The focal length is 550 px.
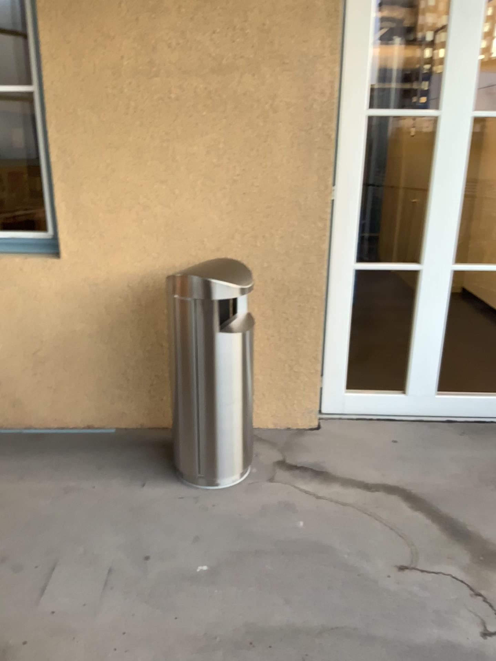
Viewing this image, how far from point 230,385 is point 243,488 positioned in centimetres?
52

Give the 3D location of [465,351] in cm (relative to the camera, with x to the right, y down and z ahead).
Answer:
(171, 22, 434)

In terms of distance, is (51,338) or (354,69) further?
(51,338)

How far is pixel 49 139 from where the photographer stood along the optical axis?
276 cm

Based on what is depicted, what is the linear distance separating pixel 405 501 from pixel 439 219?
1.45m

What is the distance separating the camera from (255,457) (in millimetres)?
2916

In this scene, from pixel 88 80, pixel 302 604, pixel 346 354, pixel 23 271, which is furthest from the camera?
pixel 346 354

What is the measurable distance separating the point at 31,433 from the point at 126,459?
68cm

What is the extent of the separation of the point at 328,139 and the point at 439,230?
76cm

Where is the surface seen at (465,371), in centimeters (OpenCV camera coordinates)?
(155, 35, 394)

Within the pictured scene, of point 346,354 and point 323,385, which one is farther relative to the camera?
point 346,354

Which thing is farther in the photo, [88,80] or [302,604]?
[88,80]

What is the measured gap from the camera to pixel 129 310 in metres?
2.98

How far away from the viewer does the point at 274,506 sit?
2.50m

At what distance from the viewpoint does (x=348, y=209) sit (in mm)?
2973

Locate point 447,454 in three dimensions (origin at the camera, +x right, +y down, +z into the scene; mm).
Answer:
(1053, 691, 2916)

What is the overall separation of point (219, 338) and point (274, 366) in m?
0.73

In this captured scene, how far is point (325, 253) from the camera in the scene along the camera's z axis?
300cm

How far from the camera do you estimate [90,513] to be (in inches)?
96.7

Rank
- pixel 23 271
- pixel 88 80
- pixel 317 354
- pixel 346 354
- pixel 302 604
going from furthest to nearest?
pixel 346 354
pixel 317 354
pixel 23 271
pixel 88 80
pixel 302 604

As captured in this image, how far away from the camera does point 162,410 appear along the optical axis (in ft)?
10.4

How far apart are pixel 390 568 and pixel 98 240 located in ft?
6.71

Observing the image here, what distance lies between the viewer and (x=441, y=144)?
9.43 ft
